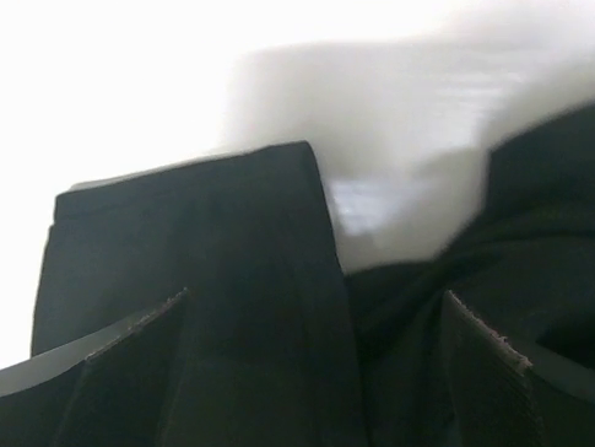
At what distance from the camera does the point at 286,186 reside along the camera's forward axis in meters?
0.167

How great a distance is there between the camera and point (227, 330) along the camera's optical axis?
17.1cm

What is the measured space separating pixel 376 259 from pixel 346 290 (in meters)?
0.016

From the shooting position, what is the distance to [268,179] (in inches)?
6.61

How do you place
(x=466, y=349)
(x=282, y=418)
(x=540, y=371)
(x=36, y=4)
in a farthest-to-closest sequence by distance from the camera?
1. (x=282, y=418)
2. (x=36, y=4)
3. (x=466, y=349)
4. (x=540, y=371)

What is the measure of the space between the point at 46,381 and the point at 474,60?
0.439 ft

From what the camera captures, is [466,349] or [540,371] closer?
[540,371]

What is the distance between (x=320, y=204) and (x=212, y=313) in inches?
2.13

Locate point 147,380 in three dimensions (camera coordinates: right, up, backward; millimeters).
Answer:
(-37, -38, -119)

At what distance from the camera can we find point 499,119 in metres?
0.149

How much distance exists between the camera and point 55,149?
0.163 meters

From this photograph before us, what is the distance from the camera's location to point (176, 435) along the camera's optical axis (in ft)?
0.552

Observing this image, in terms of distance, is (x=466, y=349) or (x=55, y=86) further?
(x=55, y=86)

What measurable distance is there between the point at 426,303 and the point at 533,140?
0.211ft

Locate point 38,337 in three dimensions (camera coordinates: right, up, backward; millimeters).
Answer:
(-96, -42, -183)

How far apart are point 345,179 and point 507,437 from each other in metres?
0.095

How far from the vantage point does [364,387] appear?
165mm

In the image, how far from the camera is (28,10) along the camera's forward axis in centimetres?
14.3

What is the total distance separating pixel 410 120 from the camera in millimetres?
151

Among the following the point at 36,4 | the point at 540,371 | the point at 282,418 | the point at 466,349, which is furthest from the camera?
the point at 282,418

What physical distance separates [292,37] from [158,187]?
0.229 feet

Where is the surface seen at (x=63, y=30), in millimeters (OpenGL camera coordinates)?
(-67, 55, -145)
